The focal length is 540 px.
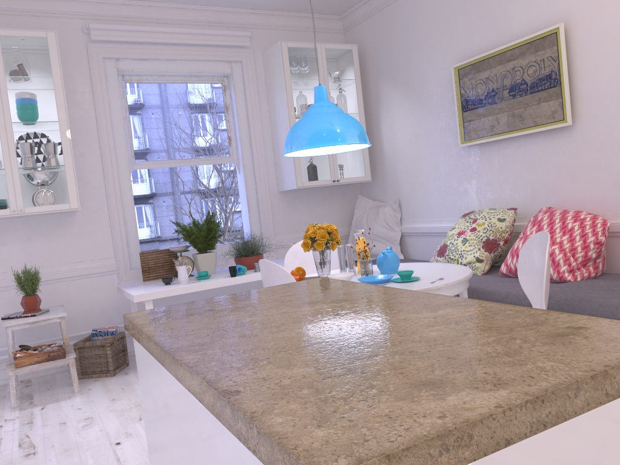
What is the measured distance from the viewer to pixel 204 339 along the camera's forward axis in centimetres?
111

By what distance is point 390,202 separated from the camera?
5172mm

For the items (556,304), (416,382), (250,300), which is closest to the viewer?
(416,382)

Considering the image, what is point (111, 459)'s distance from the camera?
2530 mm

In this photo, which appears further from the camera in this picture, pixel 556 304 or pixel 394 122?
pixel 394 122

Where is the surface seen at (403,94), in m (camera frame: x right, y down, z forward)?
(0.84, -1.23, 4.81)

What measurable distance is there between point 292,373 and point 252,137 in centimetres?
439

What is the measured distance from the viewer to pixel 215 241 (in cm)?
419

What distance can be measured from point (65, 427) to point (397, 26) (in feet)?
13.2

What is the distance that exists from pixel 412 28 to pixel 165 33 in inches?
82.9

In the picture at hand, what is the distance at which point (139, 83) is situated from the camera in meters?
4.70

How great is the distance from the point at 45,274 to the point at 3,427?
138cm

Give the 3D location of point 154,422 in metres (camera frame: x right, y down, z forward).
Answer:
(-0.37, 0.46, 1.28)

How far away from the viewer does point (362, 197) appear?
534cm

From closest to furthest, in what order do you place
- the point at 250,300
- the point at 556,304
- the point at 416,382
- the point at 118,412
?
the point at 416,382 < the point at 250,300 < the point at 556,304 < the point at 118,412

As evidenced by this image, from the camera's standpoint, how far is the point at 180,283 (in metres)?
3.86

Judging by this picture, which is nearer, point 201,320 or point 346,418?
point 346,418

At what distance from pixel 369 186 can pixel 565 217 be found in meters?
2.45

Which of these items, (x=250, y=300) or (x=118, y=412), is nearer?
(x=250, y=300)

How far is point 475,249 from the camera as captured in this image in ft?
12.0

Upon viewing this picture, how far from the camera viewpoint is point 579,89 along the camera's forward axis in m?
3.33

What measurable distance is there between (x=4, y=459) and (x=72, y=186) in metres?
1.96

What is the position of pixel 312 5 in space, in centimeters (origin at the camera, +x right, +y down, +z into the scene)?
(3, -213, 503)
